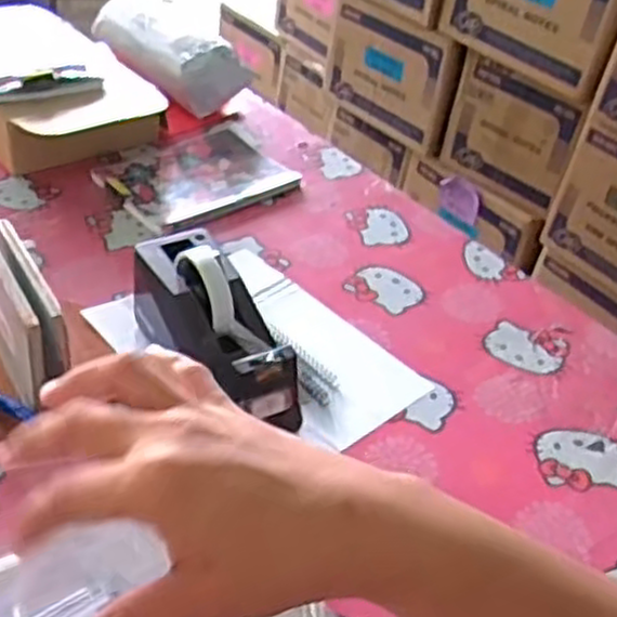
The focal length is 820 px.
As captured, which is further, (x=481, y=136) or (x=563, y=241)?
(x=481, y=136)

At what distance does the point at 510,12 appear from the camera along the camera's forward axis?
172.7 centimetres

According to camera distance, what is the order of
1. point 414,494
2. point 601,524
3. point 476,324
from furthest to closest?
point 476,324
point 601,524
point 414,494

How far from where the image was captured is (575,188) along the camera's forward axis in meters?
1.673

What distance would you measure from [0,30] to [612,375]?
908 mm

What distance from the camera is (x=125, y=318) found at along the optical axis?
2.628 feet

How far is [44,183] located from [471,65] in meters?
1.187

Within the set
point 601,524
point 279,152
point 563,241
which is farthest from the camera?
point 563,241

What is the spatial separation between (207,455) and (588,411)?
59.6cm

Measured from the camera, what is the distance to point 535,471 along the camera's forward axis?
0.720 meters

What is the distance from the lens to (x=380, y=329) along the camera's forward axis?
0.848 m

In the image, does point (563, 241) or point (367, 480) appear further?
point (563, 241)

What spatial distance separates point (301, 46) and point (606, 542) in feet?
6.827

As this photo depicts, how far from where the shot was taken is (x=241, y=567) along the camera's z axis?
10.59 inches

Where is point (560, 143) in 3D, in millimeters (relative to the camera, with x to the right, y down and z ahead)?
(535, -351, 1771)

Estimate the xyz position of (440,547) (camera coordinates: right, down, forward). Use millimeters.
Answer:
(45, 82, 284)

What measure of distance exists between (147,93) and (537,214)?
3.575ft

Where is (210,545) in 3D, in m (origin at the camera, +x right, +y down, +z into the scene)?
(-0.032, 0.078, 0.270)

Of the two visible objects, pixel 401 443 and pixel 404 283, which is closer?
pixel 401 443

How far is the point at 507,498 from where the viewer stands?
0.696 m

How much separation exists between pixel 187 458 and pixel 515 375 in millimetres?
601

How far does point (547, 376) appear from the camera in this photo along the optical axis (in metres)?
0.820

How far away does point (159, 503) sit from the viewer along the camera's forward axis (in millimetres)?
271
